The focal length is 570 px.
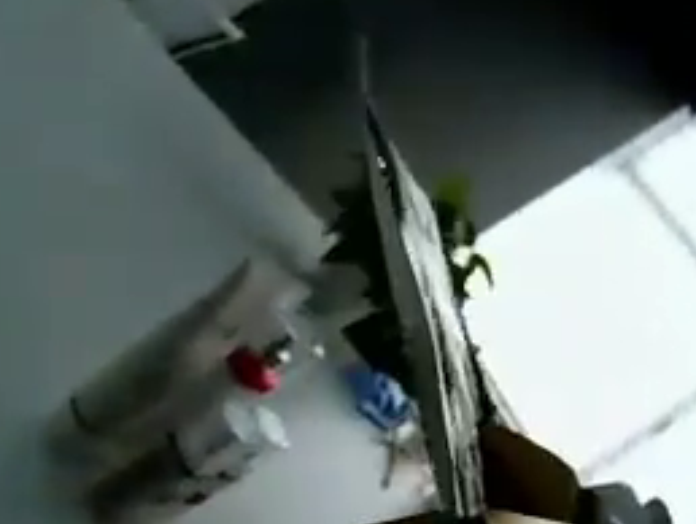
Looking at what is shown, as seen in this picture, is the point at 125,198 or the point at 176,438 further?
the point at 125,198

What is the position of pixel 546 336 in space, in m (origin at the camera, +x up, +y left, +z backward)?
(-0.325, -0.857, -2.364)

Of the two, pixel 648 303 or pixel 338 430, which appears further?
pixel 648 303

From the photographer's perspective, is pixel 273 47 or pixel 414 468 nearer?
pixel 414 468

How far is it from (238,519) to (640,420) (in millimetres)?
2146

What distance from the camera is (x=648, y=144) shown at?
244.7cm

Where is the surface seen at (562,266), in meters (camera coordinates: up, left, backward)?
(-0.017, -0.956, -2.430)

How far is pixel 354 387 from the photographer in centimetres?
103.8

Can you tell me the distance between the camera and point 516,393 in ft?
7.662

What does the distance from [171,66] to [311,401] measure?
30.48 inches

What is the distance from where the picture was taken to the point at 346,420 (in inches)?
34.53

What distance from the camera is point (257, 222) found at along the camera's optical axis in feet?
3.657

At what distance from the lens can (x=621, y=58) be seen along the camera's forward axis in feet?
8.633

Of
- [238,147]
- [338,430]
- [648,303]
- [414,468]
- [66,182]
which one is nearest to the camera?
[66,182]

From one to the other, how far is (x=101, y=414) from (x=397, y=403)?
0.774 meters

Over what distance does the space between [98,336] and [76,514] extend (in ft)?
0.543

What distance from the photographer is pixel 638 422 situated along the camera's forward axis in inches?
82.22

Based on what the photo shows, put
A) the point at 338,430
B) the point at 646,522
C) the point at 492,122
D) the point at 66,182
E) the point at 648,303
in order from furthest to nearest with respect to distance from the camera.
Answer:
1. the point at 492,122
2. the point at 648,303
3. the point at 338,430
4. the point at 66,182
5. the point at 646,522

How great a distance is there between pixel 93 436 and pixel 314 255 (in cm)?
114.7

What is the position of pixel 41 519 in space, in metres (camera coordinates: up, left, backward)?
(-0.138, 0.176, -0.261)

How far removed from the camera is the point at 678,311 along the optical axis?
217.1 centimetres

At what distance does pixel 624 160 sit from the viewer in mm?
2479

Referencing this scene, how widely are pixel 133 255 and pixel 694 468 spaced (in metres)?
2.287
